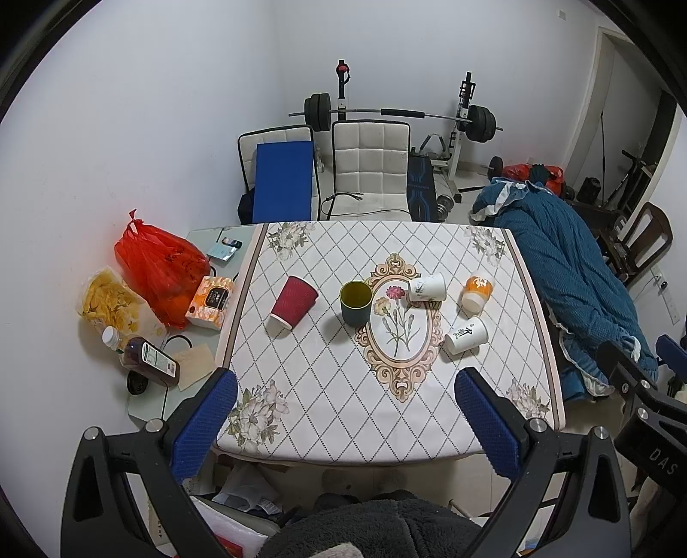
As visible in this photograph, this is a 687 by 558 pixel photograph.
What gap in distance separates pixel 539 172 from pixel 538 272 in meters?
1.371

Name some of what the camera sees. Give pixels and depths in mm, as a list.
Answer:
- dark green cup (355, 303): 601 mm
- red bag (159, 266): 567 mm
- sauce bottle (150, 361): 455 mm
- orange box (211, 301): 624 mm
- patterned tablecloth (326, 386): 553 mm
- blue quilt (558, 275): 1101 mm

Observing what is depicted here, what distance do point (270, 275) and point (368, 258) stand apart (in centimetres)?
28.4

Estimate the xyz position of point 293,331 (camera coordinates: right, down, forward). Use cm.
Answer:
(-12.6, 9.7, 63.3)

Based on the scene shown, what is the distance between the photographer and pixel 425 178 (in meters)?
1.910

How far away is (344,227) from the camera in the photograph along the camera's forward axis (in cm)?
82.6

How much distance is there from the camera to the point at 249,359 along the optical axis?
59.3cm

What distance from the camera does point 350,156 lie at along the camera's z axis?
126.1cm

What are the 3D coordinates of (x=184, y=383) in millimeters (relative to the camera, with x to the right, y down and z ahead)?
(-408, 235, 553)

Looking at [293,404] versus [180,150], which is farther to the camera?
[180,150]

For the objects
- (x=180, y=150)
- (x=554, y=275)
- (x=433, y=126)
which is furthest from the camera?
(x=433, y=126)

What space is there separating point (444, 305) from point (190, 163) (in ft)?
3.347

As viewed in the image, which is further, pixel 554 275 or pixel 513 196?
pixel 513 196

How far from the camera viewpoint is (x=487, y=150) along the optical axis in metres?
2.107

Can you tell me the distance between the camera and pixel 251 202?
50.85 inches

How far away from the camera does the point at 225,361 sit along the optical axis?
58.9 cm

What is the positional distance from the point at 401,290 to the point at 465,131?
190.2 centimetres

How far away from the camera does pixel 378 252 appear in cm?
76.4
